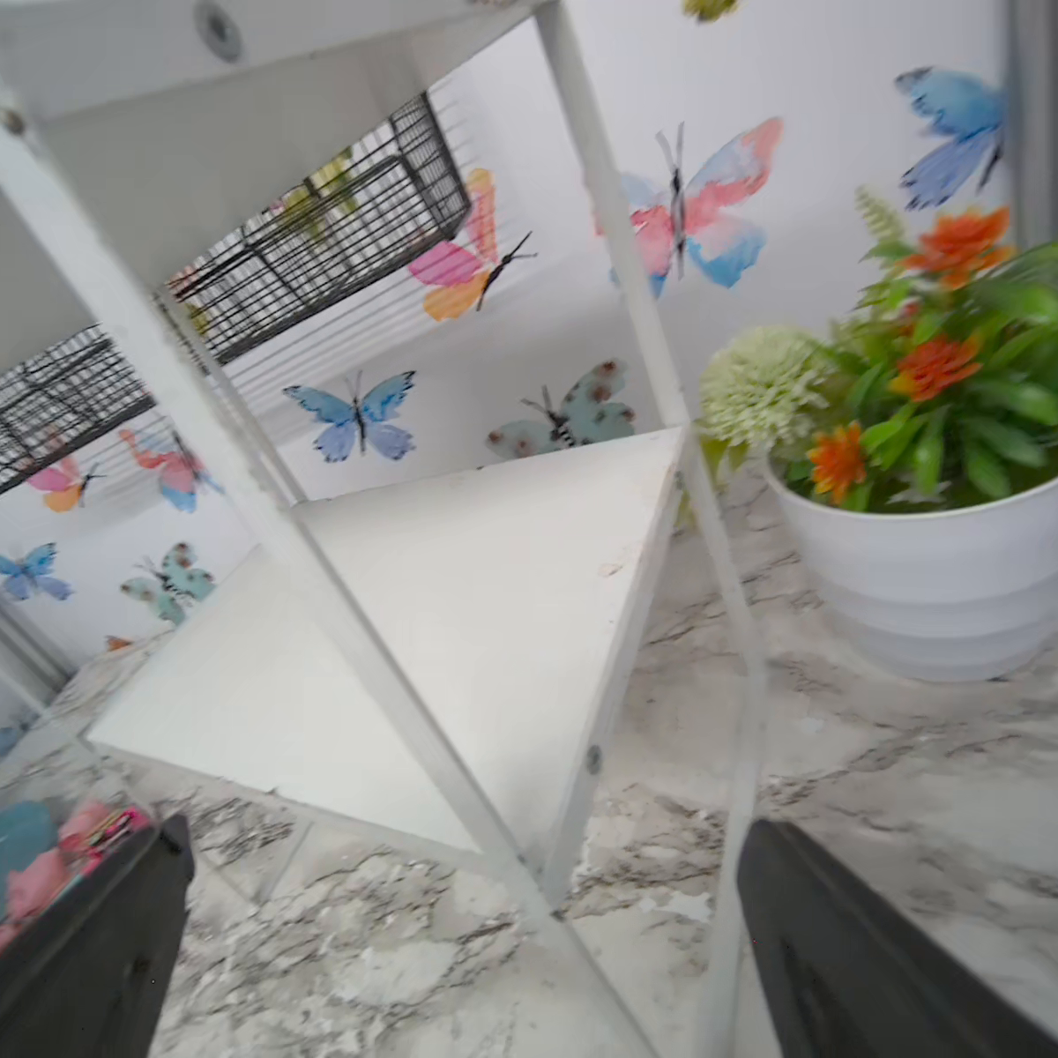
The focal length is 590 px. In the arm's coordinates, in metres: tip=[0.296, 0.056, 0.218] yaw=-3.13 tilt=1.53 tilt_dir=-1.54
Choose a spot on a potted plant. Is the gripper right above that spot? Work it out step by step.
Potted plant: at (954, 548)
Where the gripper would land: below the picture
Offset right in the picture ≈ 0.161 m
Offset up in the picture ≈ 0.142 m
Picture right, in the arm's axes = (cos(yaw), sin(yaw)) = (cos(-3.13), sin(-3.13)) = (-1.000, -0.012)
Picture up, in the arm's axes = (-sin(yaw), cos(yaw)) = (0.012, -1.000)
Move = offset right × picture right + offset up × picture up = 0.161 × (-1.000, -0.012) + 0.142 × (0.012, -1.000) = (-0.159, -0.144) m
Goal = tip + move = (0.296, 0.056) + (-0.159, -0.144) = (0.137, -0.088) m
Distance to move = √((-0.159)² + (-0.144)²) = 0.215 m
Lined up (within 0.02 m)? 0.215 ≥ 0.02, so no
